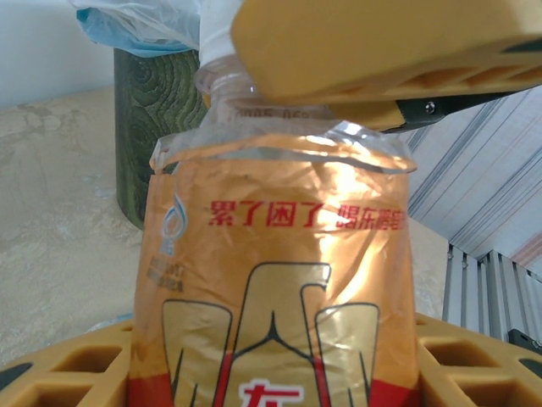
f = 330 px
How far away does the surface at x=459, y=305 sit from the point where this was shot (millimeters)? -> approx. 519 millimeters
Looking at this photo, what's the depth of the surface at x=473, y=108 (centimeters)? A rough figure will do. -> approx. 58 centimeters
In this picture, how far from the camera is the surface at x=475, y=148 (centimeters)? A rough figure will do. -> approx. 61 centimeters
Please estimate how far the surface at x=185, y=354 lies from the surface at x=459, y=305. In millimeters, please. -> approx. 584 millimeters
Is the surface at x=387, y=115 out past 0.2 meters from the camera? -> no
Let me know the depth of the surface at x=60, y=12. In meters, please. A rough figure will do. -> approx. 0.50 meters
